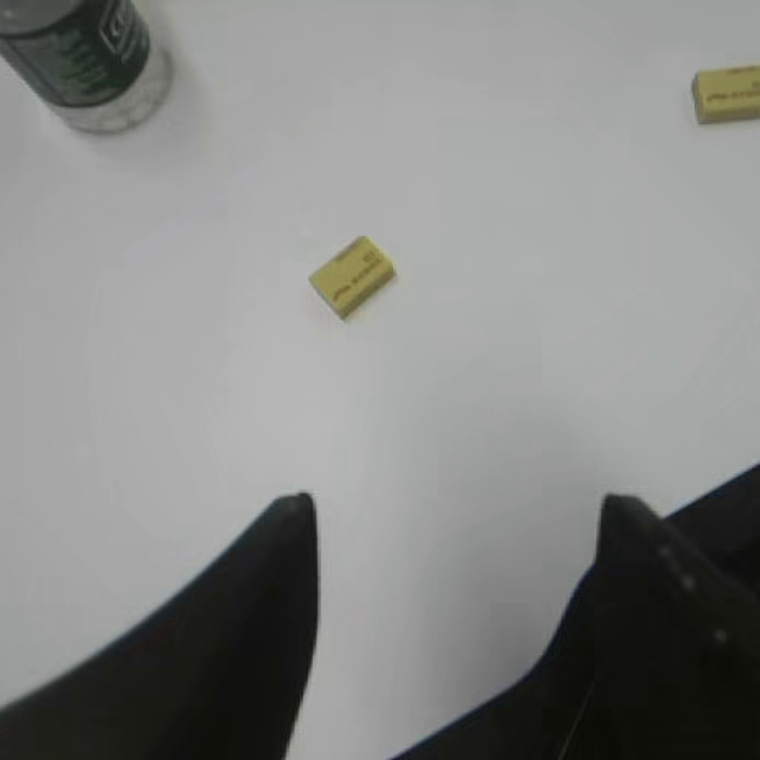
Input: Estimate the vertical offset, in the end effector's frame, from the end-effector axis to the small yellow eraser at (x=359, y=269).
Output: 22 mm down
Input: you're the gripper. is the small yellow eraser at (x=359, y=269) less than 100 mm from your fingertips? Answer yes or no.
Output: no
